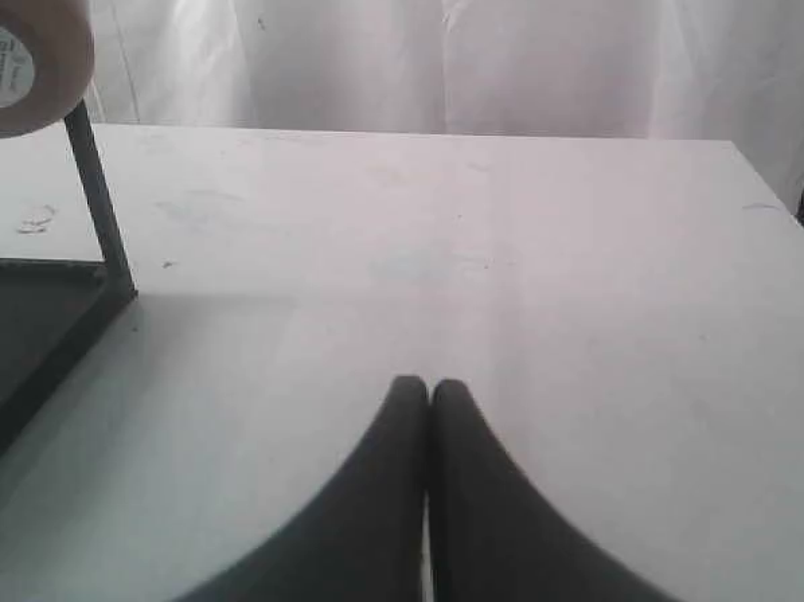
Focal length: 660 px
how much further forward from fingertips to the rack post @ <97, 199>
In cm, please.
30.5 cm.
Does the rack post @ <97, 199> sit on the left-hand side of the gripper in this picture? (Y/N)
Y.
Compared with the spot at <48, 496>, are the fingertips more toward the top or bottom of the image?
Top.
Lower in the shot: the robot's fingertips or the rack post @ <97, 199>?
The robot's fingertips.
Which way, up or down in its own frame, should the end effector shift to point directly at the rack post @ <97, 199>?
Down.
